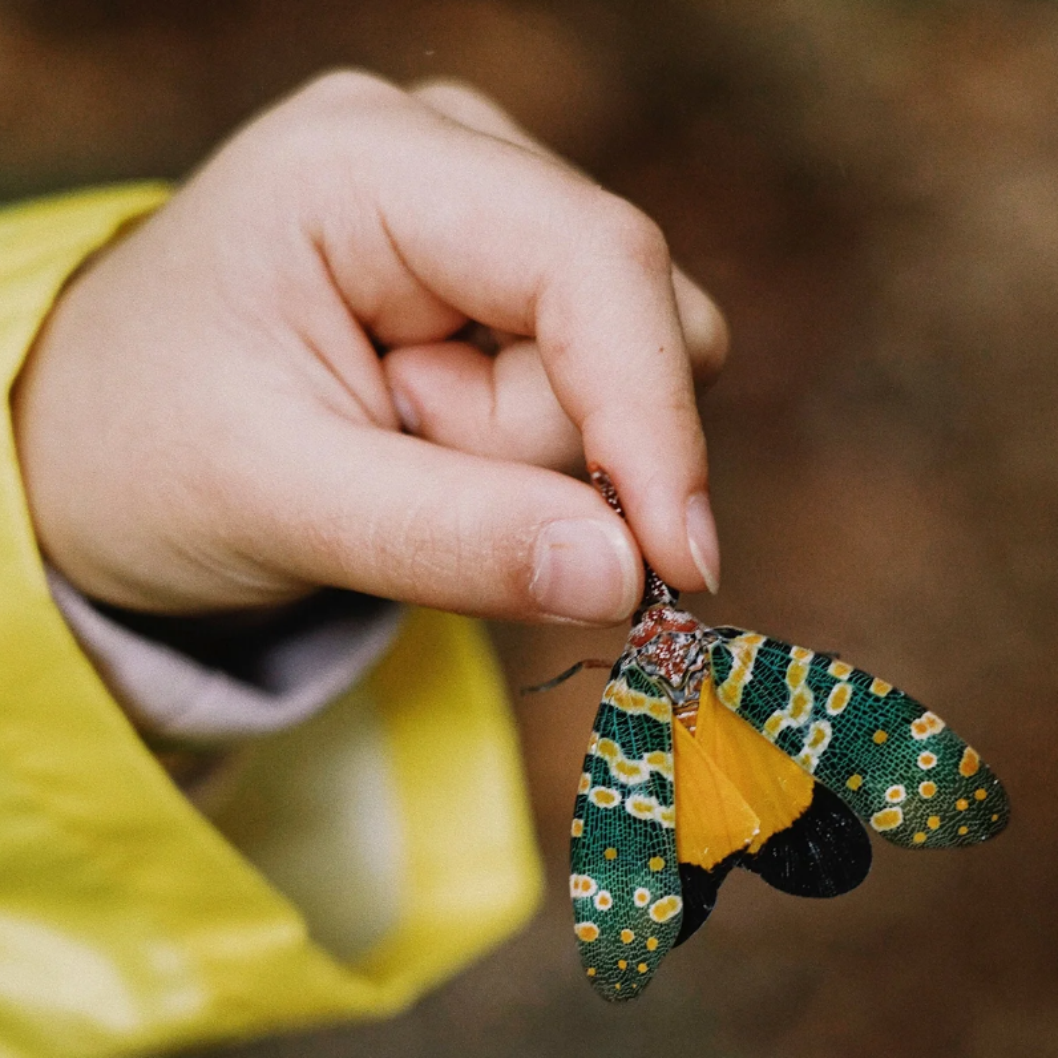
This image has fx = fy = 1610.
Determine the physical width of the insect at (747, 782). In inches, please. A rough figure will do. 2in.
